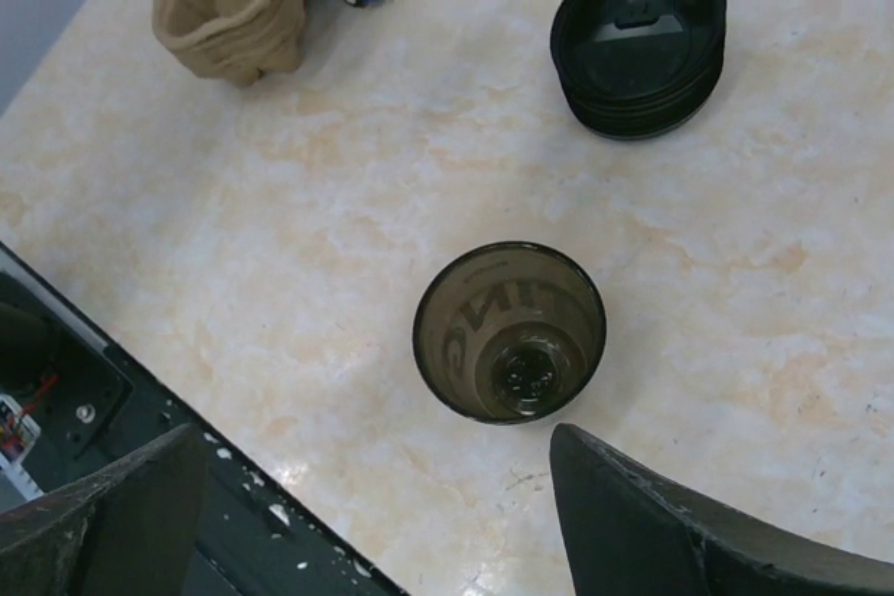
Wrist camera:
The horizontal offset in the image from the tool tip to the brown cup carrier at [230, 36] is 11.1 cm left.
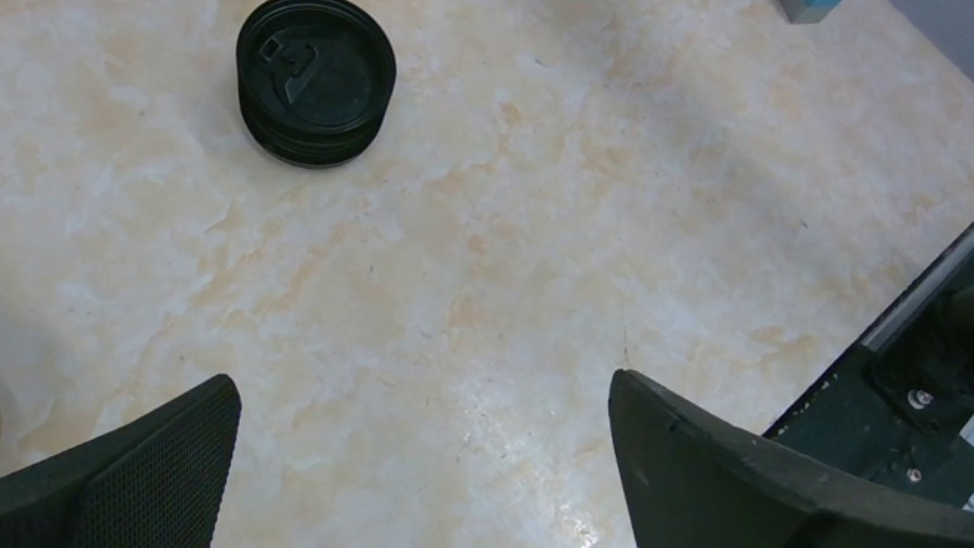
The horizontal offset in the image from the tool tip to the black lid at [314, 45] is 6.6 cm left.
